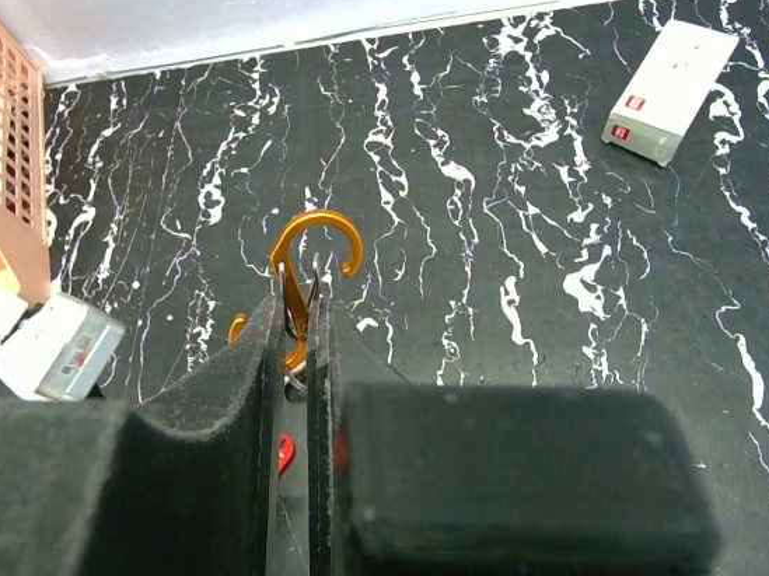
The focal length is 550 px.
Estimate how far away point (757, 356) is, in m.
0.35
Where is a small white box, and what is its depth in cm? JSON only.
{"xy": [653, 114], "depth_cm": 41.1}
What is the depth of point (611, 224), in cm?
41.5
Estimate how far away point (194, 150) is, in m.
0.53
